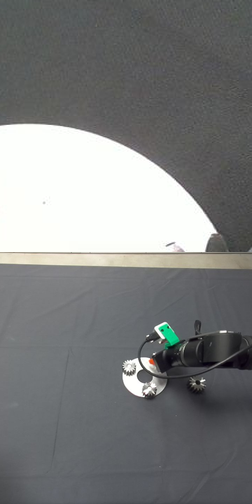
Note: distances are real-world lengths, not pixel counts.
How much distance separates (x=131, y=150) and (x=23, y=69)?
0.159 feet

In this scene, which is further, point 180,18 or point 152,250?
point 180,18

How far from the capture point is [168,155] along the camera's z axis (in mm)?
141

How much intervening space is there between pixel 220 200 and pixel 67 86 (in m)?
0.065

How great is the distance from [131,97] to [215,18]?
0.043 metres

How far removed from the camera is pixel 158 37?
15.7cm

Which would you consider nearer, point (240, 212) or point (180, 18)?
point (240, 212)

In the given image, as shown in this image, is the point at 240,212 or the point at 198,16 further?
the point at 198,16

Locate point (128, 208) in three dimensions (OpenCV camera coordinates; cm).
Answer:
(0.1, 2.6, 13.3)

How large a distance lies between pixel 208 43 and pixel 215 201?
5.7 centimetres

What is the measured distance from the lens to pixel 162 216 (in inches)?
5.16

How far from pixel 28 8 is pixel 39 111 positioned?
4.1 cm

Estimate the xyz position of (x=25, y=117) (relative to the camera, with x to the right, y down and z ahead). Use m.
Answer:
(-0.034, -0.002, 0.151)

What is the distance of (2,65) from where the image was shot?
0.159m

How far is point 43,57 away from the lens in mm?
158

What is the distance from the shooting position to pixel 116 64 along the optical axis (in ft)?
0.506

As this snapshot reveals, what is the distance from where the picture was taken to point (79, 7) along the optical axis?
16.3cm

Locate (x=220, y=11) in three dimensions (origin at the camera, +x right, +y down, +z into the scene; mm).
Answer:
(35, -42, 157)

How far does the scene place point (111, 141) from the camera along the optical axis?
0.461 ft

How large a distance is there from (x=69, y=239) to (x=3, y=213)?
2.2 cm

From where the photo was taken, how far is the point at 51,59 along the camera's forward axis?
0.157 m
